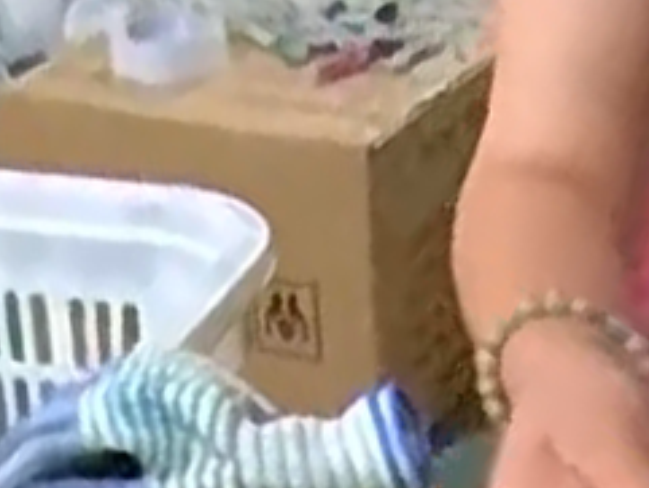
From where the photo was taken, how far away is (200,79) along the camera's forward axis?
170.3 centimetres

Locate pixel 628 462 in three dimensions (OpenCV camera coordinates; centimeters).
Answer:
(10.0, 7.2, 61.8)

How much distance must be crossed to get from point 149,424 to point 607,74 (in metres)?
0.285

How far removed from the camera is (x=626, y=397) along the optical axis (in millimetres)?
635

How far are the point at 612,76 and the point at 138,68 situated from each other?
2.900 feet

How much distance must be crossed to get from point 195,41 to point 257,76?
0.083 m

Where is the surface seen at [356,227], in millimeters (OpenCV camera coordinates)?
(27, -13, 1590)

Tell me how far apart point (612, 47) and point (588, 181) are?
6.5 centimetres

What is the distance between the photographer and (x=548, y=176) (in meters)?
0.900

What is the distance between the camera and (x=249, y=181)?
1626 mm

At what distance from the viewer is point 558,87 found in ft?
2.929

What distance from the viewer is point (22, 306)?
4.033ft

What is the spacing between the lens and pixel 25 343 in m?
1.240

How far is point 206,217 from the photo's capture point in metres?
1.167

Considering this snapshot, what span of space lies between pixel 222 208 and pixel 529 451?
0.555 m

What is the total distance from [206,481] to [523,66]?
0.884 feet

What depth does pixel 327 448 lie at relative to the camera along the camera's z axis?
760 mm

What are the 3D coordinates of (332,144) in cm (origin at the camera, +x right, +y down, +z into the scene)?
(0.7, -8.3, 157.9)
